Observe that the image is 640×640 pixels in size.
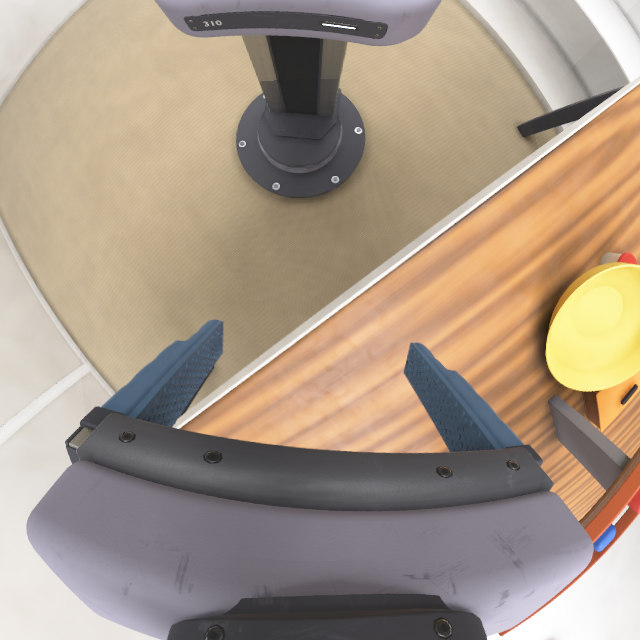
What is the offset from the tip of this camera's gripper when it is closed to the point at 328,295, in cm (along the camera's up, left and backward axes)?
(11.6, -3.6, -99.6)

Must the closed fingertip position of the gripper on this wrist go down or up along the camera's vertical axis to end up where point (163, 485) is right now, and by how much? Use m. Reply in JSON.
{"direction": "down", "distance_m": 0.017}

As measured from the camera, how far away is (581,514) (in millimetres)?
650

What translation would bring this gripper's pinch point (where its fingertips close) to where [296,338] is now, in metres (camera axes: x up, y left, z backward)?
(-0.006, 0.030, -0.212)

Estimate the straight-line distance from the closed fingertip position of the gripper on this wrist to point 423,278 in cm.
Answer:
25.6

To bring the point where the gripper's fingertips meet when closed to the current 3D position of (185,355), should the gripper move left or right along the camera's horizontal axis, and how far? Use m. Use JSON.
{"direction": "left", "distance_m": 0.064}

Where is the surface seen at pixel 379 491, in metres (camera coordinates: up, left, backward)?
(-0.039, -0.014, -0.062)

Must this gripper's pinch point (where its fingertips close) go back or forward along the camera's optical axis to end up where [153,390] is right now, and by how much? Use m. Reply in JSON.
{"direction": "back", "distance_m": 0.101}

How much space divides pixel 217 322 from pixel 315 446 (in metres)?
0.36

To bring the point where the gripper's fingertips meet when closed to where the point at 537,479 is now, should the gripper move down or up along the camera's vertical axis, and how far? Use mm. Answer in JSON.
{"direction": "down", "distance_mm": 26}

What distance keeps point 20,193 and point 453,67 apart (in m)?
2.23

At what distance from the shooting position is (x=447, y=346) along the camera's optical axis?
43.4cm

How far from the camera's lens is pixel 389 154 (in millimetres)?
1047

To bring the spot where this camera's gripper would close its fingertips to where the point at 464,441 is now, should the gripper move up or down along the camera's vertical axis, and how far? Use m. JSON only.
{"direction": "down", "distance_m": 0.034}

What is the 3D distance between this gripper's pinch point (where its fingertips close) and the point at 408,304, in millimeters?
245

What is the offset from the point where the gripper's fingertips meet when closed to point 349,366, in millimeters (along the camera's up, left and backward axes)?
(-48, -45, -231)

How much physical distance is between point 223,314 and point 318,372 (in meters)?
0.87

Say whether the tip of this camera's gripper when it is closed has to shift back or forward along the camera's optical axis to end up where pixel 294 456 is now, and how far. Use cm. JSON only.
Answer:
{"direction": "back", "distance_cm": 13.6}

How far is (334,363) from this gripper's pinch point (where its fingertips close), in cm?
23.4

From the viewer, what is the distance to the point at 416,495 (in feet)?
0.20
